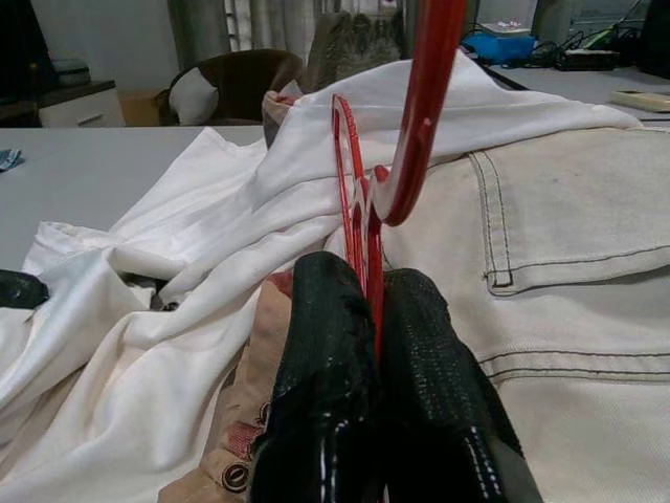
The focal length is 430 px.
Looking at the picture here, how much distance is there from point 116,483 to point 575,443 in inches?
6.61

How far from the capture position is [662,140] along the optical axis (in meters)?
0.233

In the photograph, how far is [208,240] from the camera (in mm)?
305

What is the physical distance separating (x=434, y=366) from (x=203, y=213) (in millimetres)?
300

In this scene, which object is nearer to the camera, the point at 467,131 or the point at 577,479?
the point at 577,479

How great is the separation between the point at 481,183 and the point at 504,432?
170 mm

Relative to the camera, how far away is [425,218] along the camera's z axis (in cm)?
20.8

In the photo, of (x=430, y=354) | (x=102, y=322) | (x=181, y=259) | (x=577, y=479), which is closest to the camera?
(x=430, y=354)

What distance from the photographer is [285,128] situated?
28.4 centimetres

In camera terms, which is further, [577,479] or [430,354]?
[577,479]

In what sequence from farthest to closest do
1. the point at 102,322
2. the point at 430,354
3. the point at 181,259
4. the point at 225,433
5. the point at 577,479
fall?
the point at 181,259
the point at 102,322
the point at 225,433
the point at 577,479
the point at 430,354

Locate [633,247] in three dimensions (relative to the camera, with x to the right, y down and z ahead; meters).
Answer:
(0.119, 0.001, 0.168)

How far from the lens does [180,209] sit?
0.387 metres

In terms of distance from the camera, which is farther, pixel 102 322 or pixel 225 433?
pixel 102 322

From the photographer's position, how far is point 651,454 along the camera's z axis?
0.434 feet

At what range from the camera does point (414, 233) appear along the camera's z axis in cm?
20.4

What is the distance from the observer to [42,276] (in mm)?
243

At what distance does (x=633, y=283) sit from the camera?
163 millimetres

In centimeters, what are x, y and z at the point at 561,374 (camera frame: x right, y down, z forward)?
(8.0, 4.6, 14.9)

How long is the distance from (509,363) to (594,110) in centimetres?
21.3

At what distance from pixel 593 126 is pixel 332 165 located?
0.169 m

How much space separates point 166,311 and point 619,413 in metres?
0.217

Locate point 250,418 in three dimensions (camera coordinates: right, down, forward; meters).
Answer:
(-0.035, 0.070, 0.172)
